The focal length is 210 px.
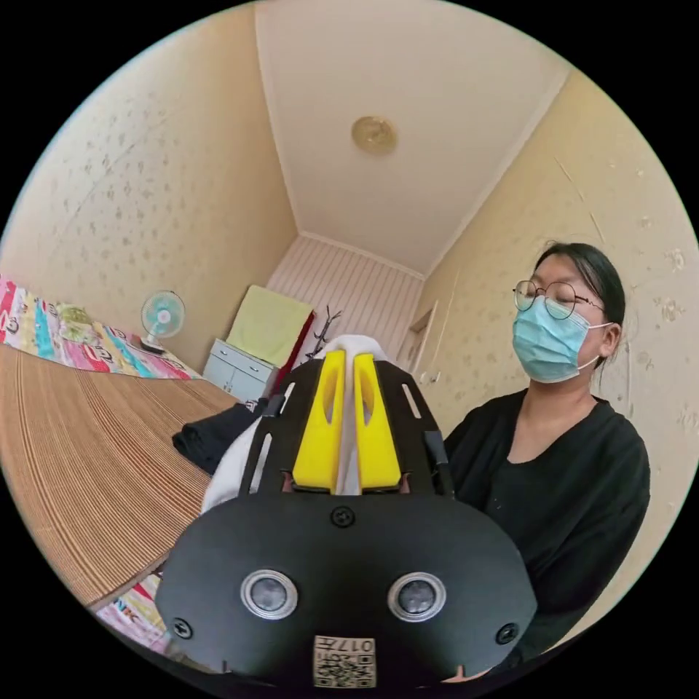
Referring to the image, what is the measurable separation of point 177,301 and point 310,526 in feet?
6.56

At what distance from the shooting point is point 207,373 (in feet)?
7.62

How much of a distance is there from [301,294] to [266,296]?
600 mm

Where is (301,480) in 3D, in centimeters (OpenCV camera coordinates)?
(-1.7, 4.1, 6.1)

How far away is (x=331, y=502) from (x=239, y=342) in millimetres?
3002

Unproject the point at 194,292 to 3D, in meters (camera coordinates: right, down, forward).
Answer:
(-1.724, -0.710, 1.783)

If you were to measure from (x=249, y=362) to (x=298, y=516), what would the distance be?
106.19 inches

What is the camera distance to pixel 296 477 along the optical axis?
6.2 cm

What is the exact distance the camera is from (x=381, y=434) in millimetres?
76

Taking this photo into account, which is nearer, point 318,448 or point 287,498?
point 287,498

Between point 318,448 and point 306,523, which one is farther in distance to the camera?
point 318,448

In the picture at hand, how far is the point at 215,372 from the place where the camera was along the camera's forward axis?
7.698 feet

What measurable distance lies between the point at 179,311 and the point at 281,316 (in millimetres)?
1460

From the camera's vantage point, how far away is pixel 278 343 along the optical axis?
2668mm

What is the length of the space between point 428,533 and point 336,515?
2.6 cm

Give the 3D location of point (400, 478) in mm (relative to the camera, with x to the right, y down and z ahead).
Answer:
(16, 41, 63)

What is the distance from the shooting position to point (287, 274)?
3157 millimetres

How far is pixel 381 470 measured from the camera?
2.55 inches

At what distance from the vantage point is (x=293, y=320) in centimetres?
273.4

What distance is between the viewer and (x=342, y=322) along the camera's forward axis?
3133 millimetres

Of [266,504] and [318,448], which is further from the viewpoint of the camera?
[318,448]
